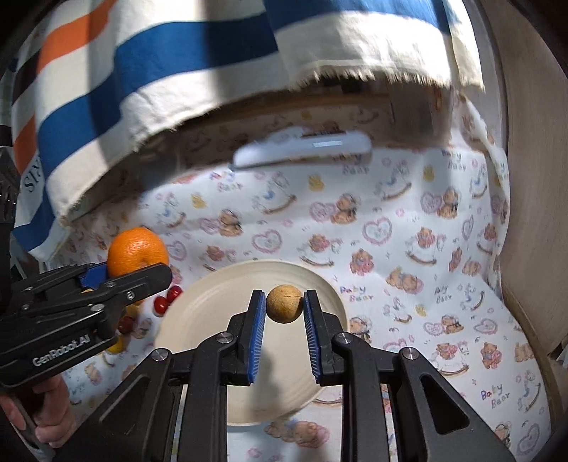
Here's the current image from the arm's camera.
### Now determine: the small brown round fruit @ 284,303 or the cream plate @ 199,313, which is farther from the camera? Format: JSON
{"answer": "cream plate"}

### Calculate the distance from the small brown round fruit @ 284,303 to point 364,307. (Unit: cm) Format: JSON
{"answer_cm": 13.1}

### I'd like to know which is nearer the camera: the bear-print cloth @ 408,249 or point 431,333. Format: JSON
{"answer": "point 431,333"}

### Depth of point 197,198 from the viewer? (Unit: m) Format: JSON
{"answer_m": 0.228}

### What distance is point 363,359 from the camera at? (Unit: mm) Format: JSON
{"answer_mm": 63}

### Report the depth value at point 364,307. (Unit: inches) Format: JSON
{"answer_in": 8.3}

